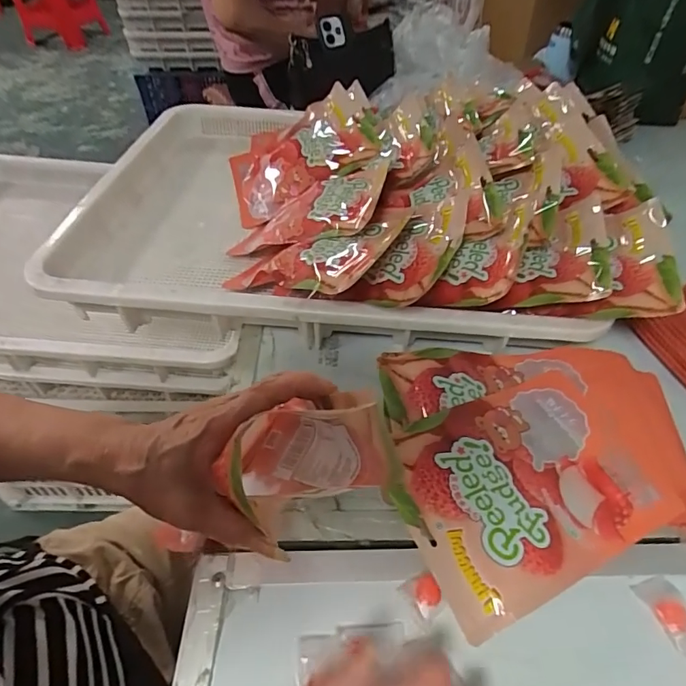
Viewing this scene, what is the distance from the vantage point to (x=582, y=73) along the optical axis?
37.82 inches

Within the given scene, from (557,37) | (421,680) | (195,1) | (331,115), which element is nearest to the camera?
(421,680)

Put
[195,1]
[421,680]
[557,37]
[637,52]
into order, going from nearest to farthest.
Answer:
[421,680] < [637,52] < [557,37] < [195,1]

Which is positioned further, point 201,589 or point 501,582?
point 201,589

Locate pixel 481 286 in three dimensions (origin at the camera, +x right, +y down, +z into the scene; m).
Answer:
(0.136, -0.055, 0.456)

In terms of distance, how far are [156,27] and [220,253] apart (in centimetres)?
145.8

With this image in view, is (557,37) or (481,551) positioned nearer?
(481,551)

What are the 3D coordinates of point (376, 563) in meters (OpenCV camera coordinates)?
(0.027, 0.176, 0.378)

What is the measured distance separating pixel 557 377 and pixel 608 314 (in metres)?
0.078

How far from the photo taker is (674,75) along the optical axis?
885 mm

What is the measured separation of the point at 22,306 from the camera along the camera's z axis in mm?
756

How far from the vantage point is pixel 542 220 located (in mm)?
513

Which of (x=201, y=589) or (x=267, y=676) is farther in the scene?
(x=201, y=589)

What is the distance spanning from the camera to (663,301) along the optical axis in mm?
423

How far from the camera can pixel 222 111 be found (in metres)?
0.830

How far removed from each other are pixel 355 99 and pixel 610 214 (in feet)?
1.390

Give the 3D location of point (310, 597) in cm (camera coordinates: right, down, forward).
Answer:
(-2.4, 19.4, 36.2)

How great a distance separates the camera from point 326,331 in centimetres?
54.0

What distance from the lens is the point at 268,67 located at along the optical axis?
3.882ft

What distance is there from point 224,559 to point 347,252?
30.3 cm

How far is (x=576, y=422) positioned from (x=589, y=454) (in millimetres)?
29

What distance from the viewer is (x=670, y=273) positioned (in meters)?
0.445

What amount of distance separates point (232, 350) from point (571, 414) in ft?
1.468
